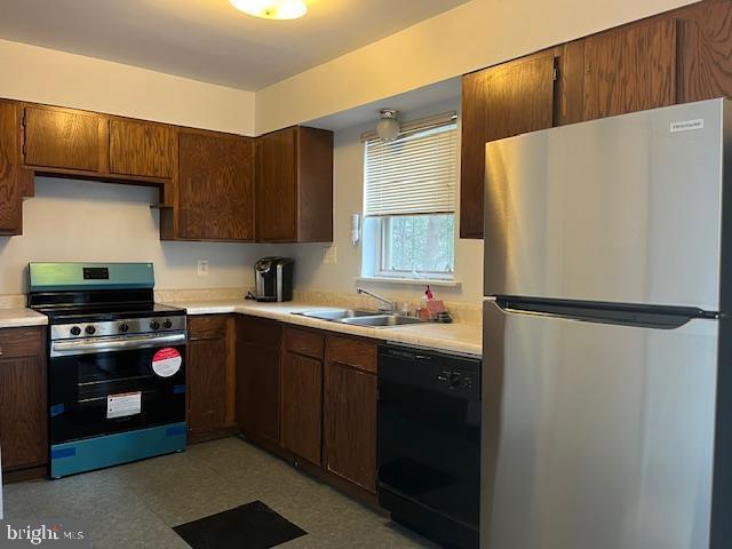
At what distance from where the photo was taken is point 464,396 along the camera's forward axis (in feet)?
7.00

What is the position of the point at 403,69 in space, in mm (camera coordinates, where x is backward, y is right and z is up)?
(-2908, 189, 1044)

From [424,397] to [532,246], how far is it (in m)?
0.90

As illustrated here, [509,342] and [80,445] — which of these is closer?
[509,342]

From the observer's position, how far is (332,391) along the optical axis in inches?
113

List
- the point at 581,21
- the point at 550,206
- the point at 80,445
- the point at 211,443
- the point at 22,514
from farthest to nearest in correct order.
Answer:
1. the point at 211,443
2. the point at 80,445
3. the point at 22,514
4. the point at 581,21
5. the point at 550,206

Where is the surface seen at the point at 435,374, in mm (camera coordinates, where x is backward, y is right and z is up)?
(-2268, 274, -397)

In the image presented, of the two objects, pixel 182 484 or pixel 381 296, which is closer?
pixel 182 484

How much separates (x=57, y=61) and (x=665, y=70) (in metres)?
3.19

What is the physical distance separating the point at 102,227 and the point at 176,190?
537 millimetres

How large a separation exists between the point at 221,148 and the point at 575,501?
3.23 metres

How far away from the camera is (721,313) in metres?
1.32

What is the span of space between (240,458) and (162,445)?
0.46m

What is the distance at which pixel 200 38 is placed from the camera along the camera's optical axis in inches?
121

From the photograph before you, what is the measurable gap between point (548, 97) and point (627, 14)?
1.21ft

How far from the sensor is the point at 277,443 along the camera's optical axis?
10.9ft

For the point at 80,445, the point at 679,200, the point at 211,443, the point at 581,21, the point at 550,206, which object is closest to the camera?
the point at 679,200

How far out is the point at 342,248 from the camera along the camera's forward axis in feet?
12.6

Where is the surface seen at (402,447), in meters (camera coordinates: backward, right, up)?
(-2.44, 0.15, -0.74)

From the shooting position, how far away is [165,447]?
3.36 meters

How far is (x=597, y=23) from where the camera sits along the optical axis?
2.07 m

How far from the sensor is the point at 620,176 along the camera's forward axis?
4.82ft

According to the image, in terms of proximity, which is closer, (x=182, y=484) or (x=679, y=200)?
(x=679, y=200)
